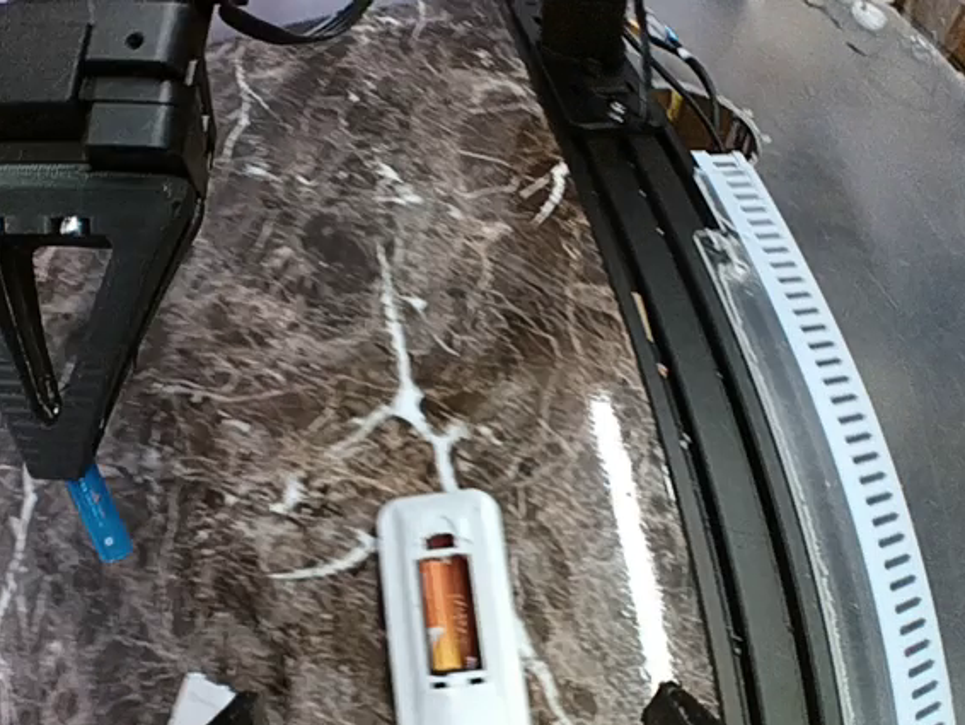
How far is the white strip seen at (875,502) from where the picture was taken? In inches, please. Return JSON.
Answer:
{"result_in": 9.0}
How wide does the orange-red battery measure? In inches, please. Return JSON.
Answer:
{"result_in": 0.8}
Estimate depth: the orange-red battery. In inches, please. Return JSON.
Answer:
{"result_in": 8.6}
